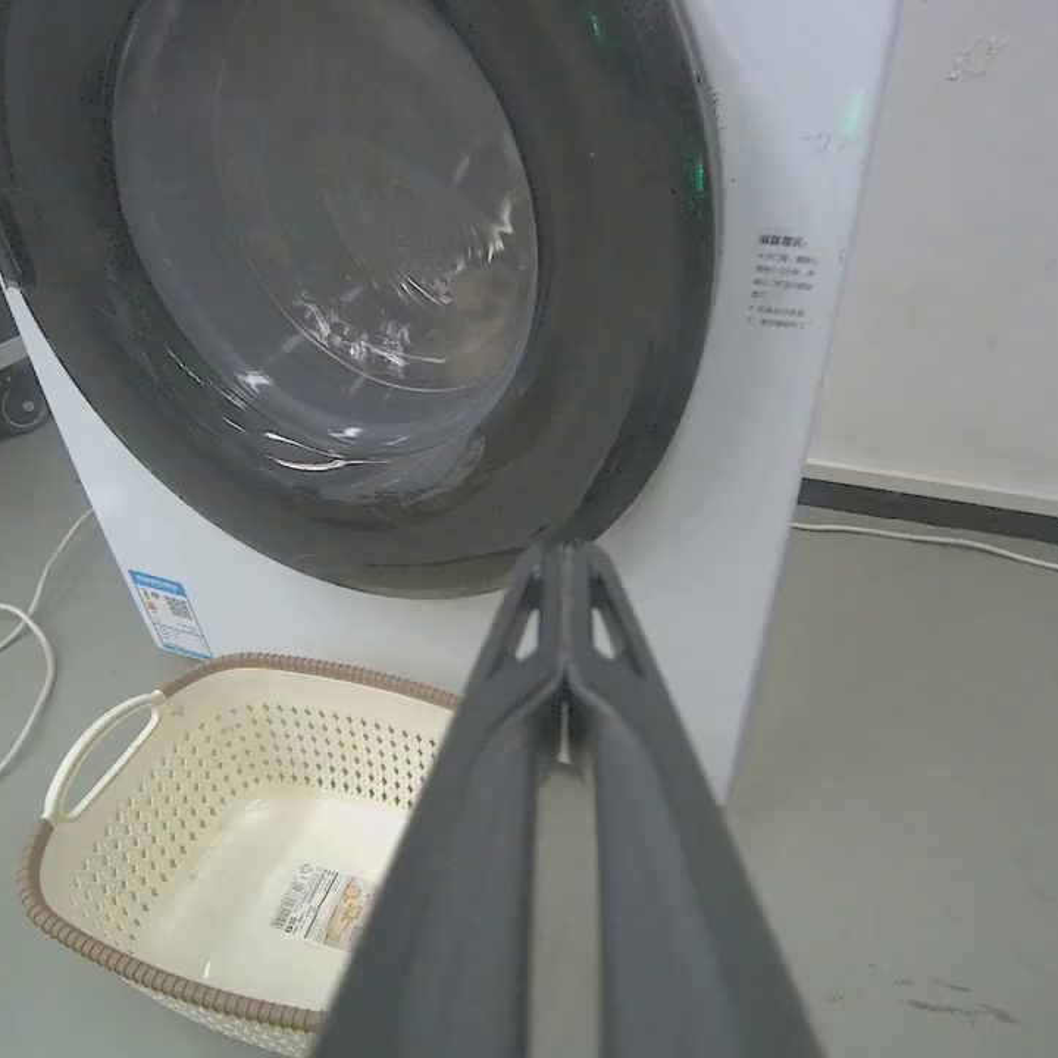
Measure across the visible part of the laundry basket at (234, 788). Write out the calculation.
Physical size ≈ 25.0 cm
Edges: (148, 993), (290, 657)
Apparent size = √((290 - 148)² + (993 - 657)²) = 365 px
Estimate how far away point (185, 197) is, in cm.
49.5
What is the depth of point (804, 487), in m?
1.011
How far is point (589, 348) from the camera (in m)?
0.377
